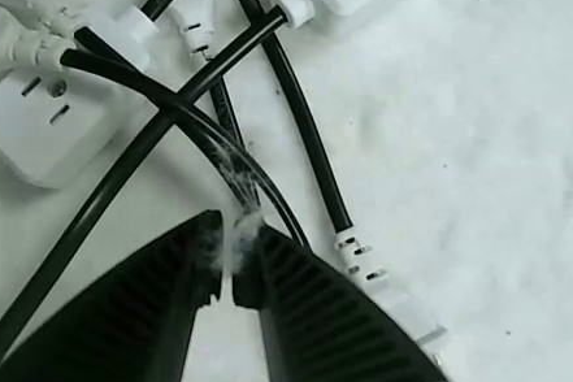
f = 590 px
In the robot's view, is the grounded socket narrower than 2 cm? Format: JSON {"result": false}
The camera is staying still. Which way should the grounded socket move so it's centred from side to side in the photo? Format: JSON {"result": "right"}
